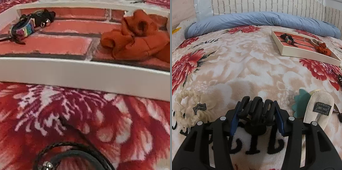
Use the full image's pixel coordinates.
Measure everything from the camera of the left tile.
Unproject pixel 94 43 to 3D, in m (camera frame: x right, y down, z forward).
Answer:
(0.012, -0.062, 0.283)

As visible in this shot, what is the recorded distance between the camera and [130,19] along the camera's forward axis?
0.251 metres

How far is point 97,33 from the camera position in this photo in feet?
1.037

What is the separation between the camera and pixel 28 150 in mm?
144

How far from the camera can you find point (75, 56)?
255 mm

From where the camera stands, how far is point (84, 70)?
0.601 feet

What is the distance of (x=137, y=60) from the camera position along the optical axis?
0.790ft

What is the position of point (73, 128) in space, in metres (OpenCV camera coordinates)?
(-0.010, 0.036, 0.161)

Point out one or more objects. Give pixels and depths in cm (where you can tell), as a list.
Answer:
- black braided leather bracelet (76,160)
- orange scrunchie (139,38): 22.8 cm
- multicoloured bracelet (26,27)

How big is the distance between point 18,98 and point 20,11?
0.297m

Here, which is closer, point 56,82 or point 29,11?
point 56,82

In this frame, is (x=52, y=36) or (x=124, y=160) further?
(x=52, y=36)

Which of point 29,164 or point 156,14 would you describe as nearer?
point 29,164

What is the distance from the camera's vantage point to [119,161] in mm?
134

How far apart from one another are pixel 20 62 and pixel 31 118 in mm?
61

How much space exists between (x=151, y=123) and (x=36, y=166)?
0.105 meters

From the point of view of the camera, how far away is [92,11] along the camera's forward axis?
38.0 centimetres

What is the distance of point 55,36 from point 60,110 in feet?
0.565
